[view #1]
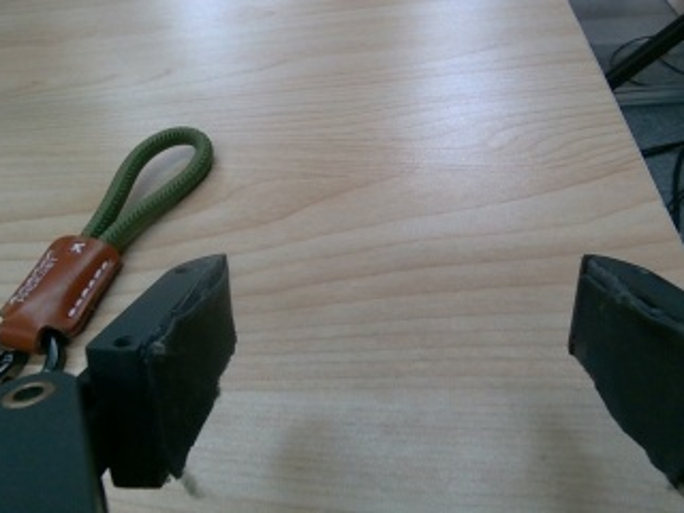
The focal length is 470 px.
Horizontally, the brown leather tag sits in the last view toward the left.
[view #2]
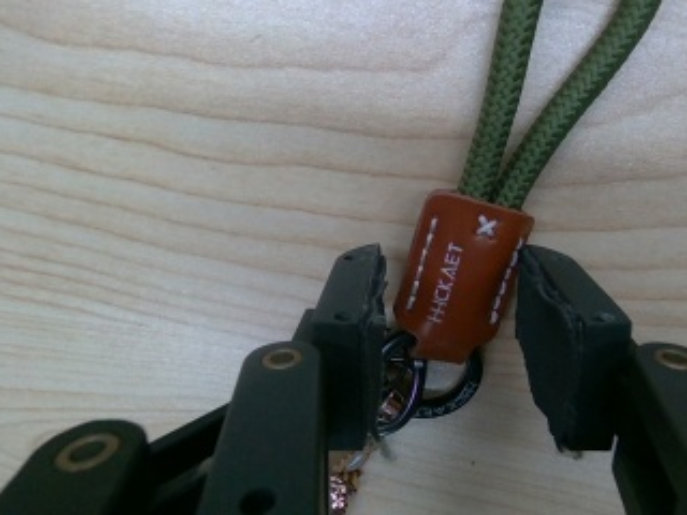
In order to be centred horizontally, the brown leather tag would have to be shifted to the left.
